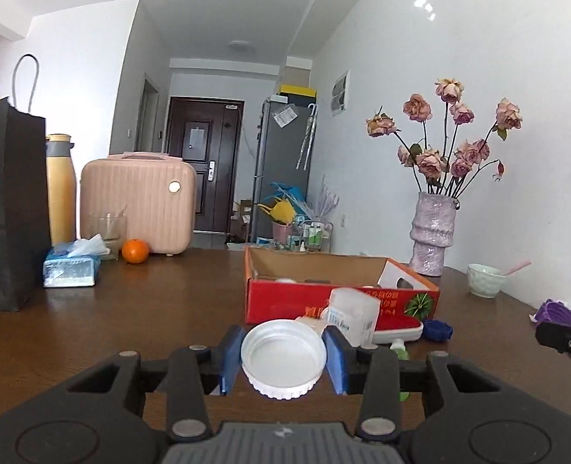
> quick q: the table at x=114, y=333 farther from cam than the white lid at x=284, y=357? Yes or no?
yes
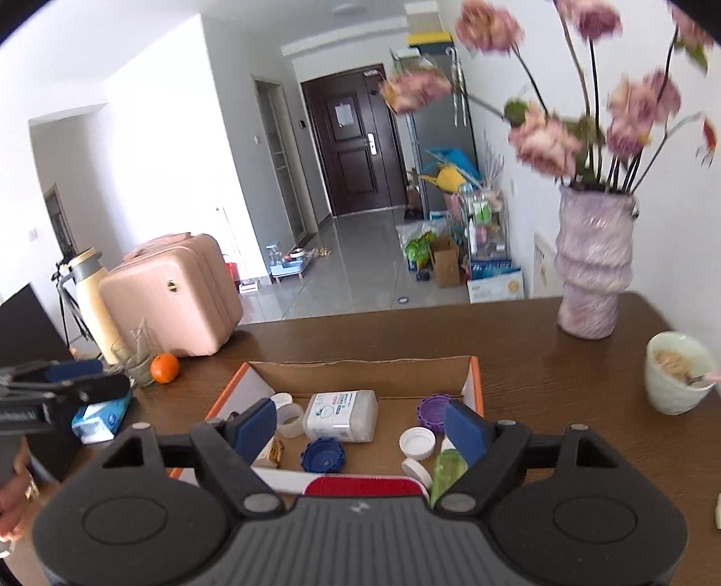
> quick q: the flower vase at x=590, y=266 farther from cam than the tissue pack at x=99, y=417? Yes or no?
no
